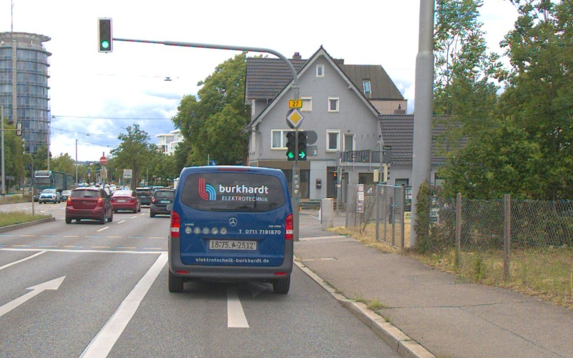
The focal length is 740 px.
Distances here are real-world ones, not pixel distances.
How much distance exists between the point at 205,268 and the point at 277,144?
160ft

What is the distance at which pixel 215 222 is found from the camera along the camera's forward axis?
10123mm

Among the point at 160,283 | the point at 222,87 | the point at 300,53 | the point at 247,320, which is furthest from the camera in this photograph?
the point at 222,87

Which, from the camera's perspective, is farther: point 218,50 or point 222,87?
point 222,87

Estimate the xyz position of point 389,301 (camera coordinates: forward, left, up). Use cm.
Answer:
(977, -134, -153)

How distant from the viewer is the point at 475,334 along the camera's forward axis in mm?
7603

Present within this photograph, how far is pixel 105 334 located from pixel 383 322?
3.07 meters

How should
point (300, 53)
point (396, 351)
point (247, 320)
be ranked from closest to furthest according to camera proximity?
point (396, 351)
point (247, 320)
point (300, 53)

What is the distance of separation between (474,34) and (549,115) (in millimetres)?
2323

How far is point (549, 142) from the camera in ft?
53.3

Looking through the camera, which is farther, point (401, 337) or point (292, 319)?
point (292, 319)

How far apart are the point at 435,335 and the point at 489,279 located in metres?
4.62

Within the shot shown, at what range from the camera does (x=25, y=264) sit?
15055 millimetres

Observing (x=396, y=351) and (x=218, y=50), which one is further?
(x=218, y=50)

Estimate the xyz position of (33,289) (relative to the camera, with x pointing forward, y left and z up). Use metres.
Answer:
(11.23, 3.93, -1.64)

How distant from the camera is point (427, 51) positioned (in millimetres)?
16248

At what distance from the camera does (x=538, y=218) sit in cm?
1613

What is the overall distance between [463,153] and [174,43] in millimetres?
10069

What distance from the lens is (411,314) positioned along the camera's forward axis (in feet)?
28.8

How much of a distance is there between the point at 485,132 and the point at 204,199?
316 inches

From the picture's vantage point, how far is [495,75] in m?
16.1

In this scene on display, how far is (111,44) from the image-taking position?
72.0 feet

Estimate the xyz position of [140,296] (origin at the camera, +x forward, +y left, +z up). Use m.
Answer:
(10.57, 2.11, -1.63)
